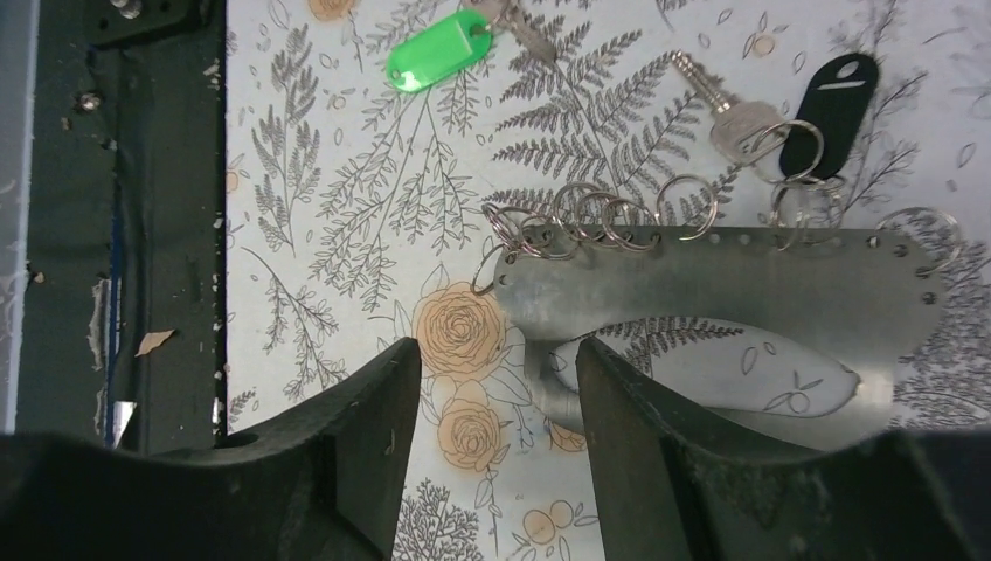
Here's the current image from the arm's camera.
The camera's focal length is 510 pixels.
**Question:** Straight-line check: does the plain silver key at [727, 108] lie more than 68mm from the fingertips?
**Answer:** Yes.

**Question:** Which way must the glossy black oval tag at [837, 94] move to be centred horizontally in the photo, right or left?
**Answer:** left

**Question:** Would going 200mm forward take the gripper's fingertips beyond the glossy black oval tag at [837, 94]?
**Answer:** Yes.

